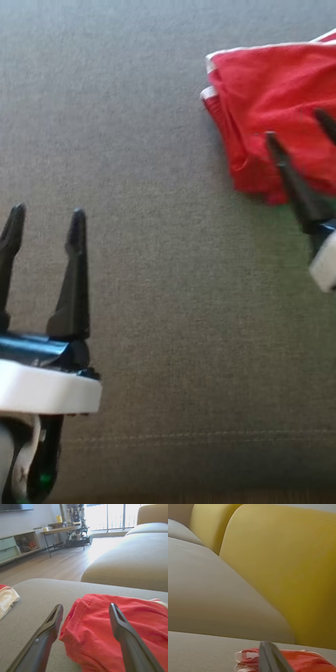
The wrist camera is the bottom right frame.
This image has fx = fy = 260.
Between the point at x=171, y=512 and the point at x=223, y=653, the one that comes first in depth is the point at x=223, y=653.
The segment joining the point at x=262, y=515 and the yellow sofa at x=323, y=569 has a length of 0.609 m.
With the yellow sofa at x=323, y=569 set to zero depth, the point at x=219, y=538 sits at 1.012 m.
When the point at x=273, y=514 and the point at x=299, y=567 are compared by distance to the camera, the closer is the point at x=299, y=567.
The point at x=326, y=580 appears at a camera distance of 0.809 m.
